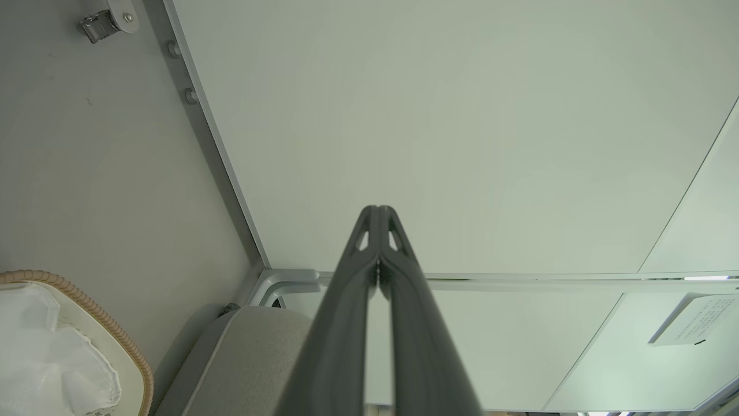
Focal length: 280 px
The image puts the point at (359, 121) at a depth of 59.1 cm.
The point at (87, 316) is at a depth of 30.0 cm.
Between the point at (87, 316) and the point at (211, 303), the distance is 43.3 cm.
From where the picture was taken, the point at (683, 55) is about 43.7 cm away.
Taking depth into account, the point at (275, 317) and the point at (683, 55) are 90.4 cm apart.
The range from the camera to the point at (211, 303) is 70.6 cm.
